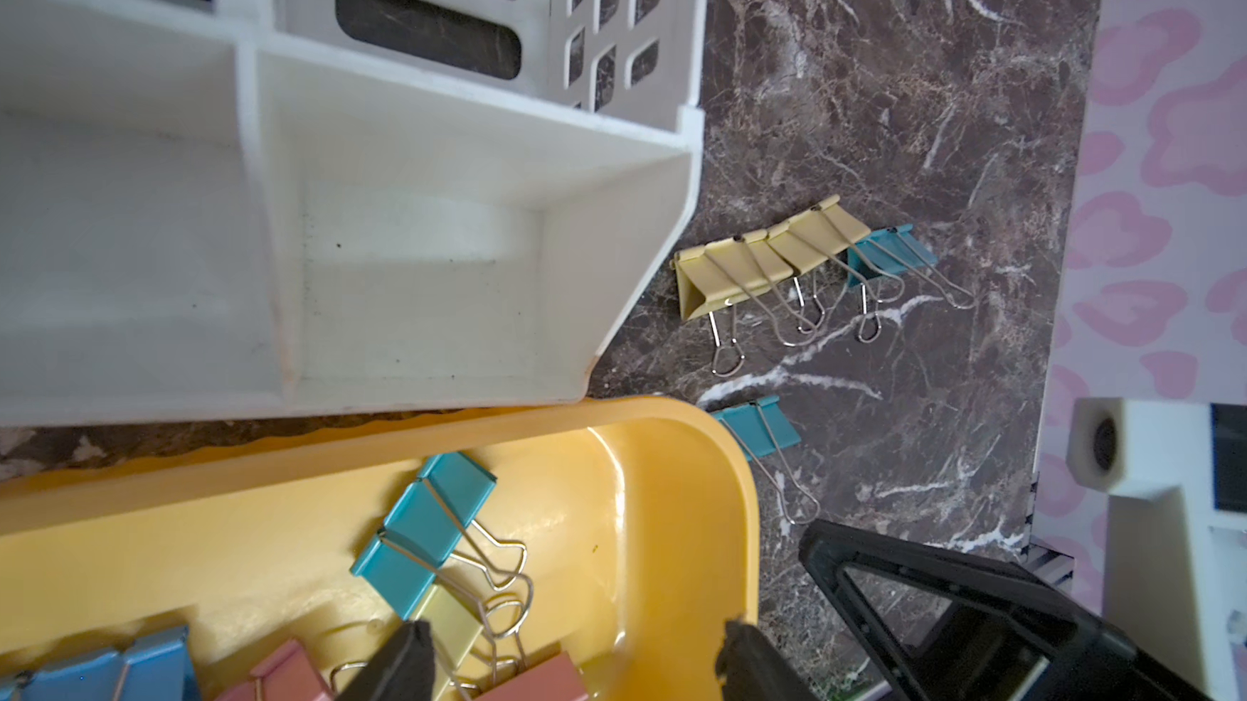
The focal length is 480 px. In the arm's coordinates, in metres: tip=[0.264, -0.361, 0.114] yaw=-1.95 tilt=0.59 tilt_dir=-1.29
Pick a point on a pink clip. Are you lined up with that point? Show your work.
Pink clip: at (547, 692)
Where the gripper would land: (469, 509)
Offset right in the picture ~ 0.031 m
Offset up in the picture ~ -0.079 m
Picture right, in the arm's axes = (cos(yaw), sin(yaw)) = (cos(-1.95), sin(-1.95)) = (-0.370, -0.929)
Picture up, in the arm's axes = (-sin(yaw), cos(yaw)) = (0.929, -0.370)
Move = offset right * picture right + offset up * picture up = 0.031 * (-0.370, -0.929) + (-0.079) * (0.929, -0.370) = (-0.085, 0.000) m
Target = tip + move = (0.264, -0.361) + (-0.085, 0.000) = (0.179, -0.361) m
Distance to move = sqrt((-0.085)**2 + 0.000**2) = 0.085 m
Lined up (within 0.02 m)? 0.085 >= 0.02, so no
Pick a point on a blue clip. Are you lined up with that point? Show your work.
Blue clip: at (68, 694)
Where the gripper would land: (469, 509)
Offset right in the picture ~ -0.110 m
Offset up in the picture ~ -0.035 m
Picture right, in the arm's axes = (cos(yaw), sin(yaw)) = (cos(-1.95), sin(-1.95)) = (-0.370, -0.929)
Picture up, in the arm's axes = (-sin(yaw), cos(yaw)) = (0.929, -0.370)
Move = offset right * picture right + offset up * picture up = -0.110 * (-0.370, -0.929) + (-0.035) * (0.929, -0.370) = (0.008, 0.115) m
Target = tip + move = (0.264, -0.361) + (0.008, 0.115) = (0.272, -0.246) m
Distance to move = sqrt(0.008**2 + 0.115**2) = 0.115 m
Lined up (within 0.02 m)? 0.115 >= 0.02, so no
